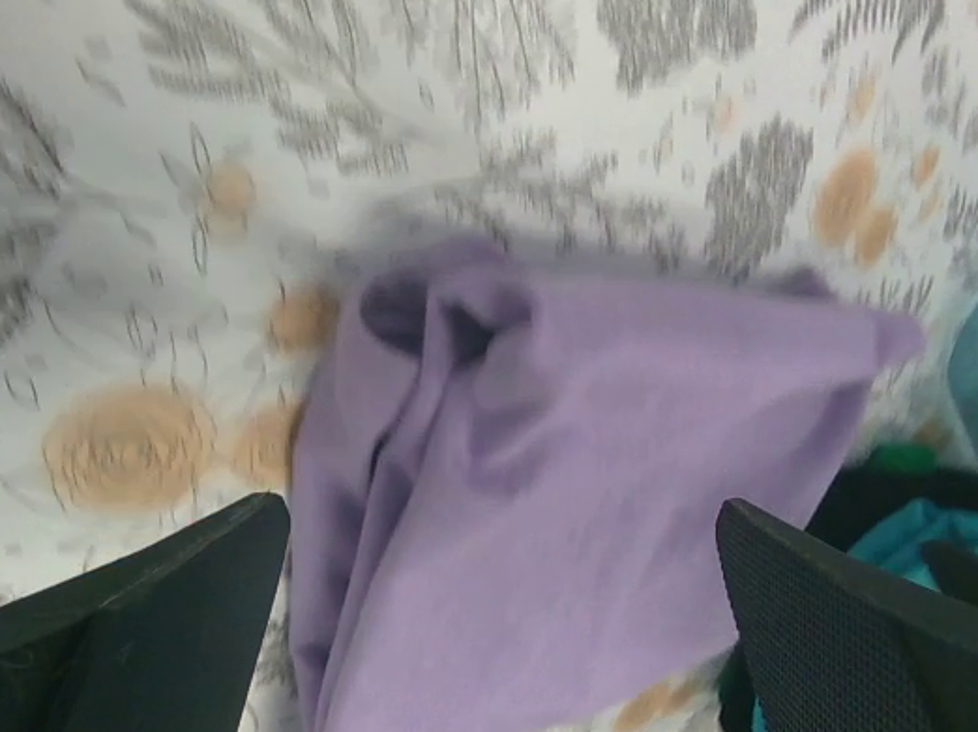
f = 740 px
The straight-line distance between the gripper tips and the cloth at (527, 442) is 3.7 cm.
